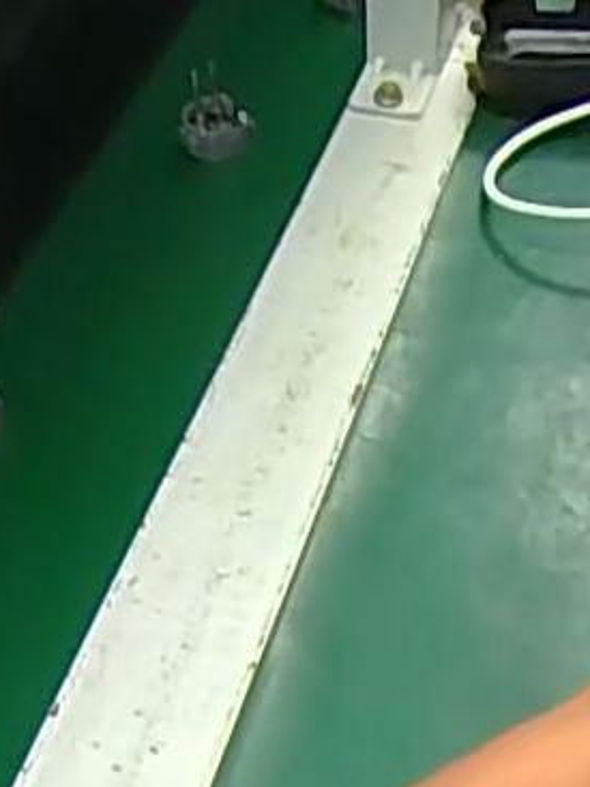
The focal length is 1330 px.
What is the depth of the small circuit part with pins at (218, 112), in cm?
52.5
